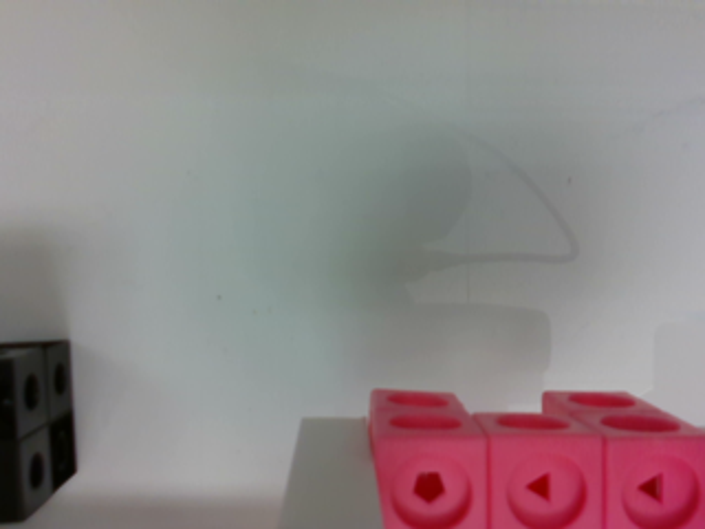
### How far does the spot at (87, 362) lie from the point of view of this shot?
19.1 cm

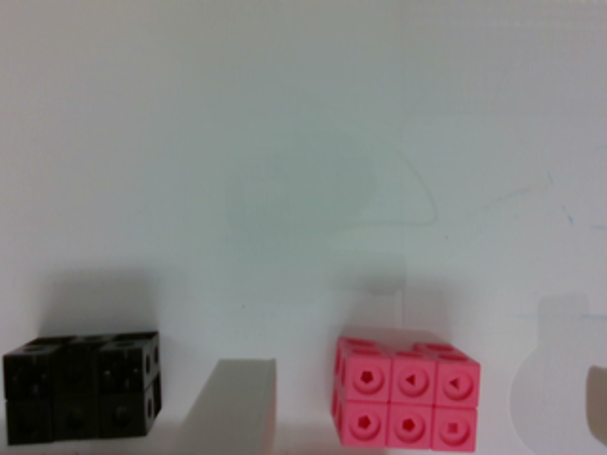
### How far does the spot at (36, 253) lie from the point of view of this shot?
28.1 cm

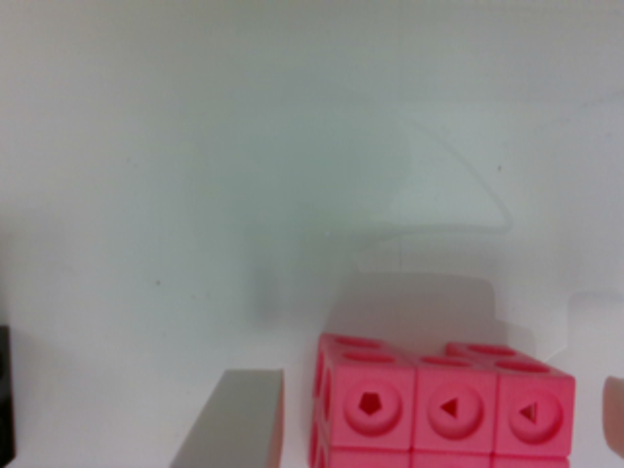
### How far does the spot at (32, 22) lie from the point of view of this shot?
17.0 cm

